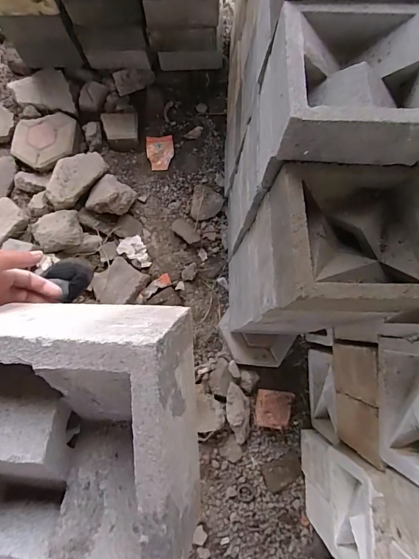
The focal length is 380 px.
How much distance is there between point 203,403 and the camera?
1.005 m

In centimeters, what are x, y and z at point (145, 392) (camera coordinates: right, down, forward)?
(-4.5, 7.7, 26.9)

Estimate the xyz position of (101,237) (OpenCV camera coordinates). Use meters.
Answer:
(-0.335, -0.132, 1.143)

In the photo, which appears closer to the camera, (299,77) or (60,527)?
(60,527)

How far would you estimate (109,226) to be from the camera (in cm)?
114.0

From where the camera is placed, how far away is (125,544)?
31.0cm

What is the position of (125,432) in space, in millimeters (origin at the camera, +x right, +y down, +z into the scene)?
(-76, 134, 349)

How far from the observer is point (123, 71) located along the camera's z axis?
3.762ft

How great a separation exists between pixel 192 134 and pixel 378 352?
0.850 meters

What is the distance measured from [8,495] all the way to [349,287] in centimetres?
43.9

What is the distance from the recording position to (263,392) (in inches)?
41.86

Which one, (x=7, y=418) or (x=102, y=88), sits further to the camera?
(x=102, y=88)

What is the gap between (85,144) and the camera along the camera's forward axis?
116.5 centimetres

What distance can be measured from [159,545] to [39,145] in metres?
1.125

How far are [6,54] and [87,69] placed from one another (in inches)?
11.33

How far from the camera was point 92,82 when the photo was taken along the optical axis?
1140mm

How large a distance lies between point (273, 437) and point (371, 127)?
2.832ft

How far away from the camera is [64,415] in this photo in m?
0.332

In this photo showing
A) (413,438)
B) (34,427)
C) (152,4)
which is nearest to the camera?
(34,427)

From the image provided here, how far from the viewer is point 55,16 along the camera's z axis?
0.955 metres

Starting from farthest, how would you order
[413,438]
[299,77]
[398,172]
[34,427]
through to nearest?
1. [413,438]
2. [398,172]
3. [299,77]
4. [34,427]

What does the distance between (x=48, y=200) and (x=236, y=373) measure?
0.742m

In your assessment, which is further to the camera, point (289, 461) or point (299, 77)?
point (289, 461)
